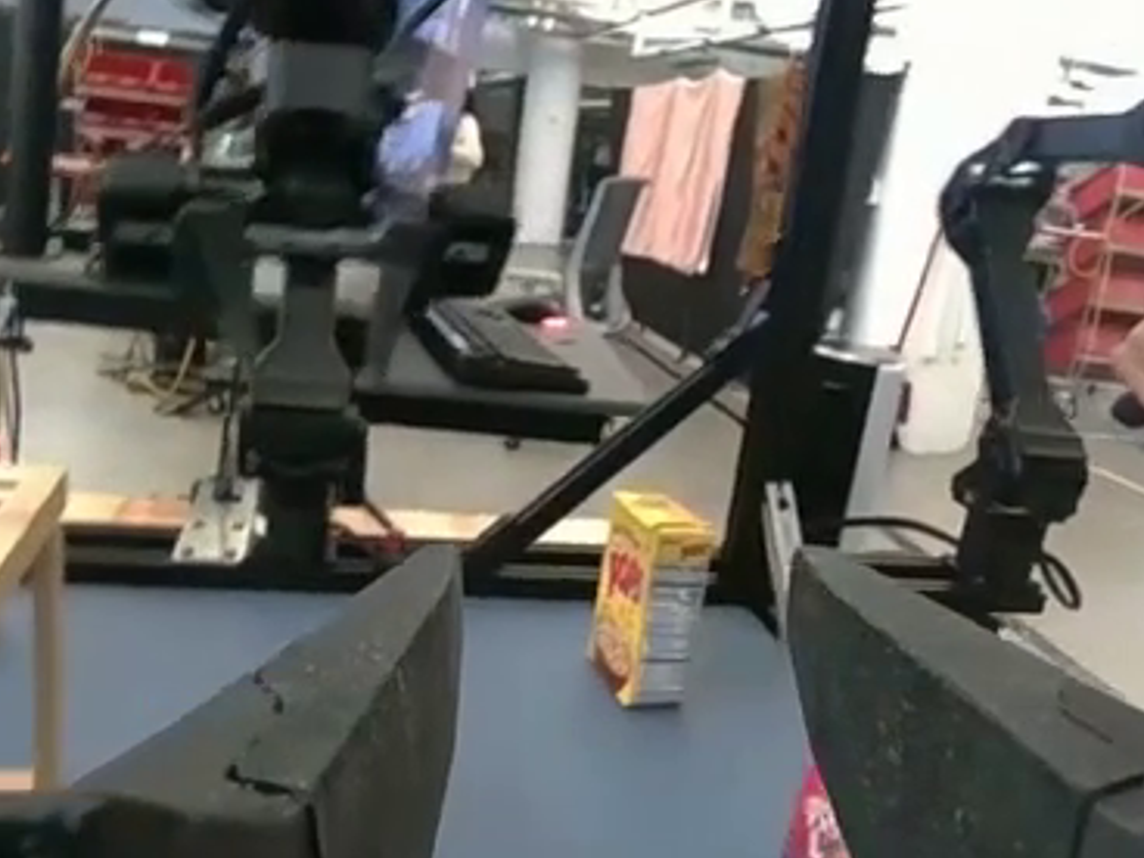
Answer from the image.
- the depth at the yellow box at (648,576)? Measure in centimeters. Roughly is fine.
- 62 cm
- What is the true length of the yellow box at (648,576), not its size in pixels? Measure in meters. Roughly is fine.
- 0.13 m
